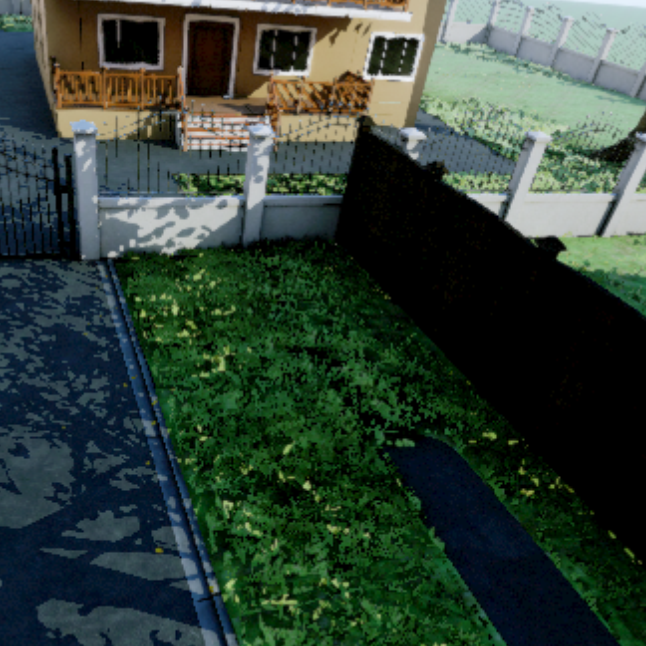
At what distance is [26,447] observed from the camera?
25.8 feet

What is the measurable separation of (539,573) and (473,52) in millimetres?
40806

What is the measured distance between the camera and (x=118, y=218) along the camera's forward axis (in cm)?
1284

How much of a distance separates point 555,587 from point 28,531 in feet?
20.2

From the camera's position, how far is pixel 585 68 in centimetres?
3985

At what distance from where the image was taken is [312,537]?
7.37 metres

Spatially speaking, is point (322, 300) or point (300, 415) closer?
point (300, 415)

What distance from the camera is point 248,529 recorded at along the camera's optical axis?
727 cm

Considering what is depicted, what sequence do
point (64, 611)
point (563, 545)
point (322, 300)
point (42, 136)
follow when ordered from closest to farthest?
1. point (64, 611)
2. point (563, 545)
3. point (322, 300)
4. point (42, 136)

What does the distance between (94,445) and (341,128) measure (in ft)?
55.9

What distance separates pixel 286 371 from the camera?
1039cm

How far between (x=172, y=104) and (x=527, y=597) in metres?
17.6

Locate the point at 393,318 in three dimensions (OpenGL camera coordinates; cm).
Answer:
(124, -1, -1239)

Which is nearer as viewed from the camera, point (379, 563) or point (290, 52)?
point (379, 563)

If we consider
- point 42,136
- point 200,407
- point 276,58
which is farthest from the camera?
point 276,58

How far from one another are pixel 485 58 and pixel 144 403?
126 feet

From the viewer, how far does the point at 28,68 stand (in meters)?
26.0

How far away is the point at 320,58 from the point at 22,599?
21188mm

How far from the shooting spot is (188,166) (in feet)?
61.6

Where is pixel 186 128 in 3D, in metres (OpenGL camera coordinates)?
(-4.10, 5.49, -19.60)

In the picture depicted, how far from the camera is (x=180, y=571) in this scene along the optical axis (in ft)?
22.0

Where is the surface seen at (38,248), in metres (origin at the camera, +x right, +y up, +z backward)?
(-5.90, 1.52, -13.00)

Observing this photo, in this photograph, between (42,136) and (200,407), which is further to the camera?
(42,136)
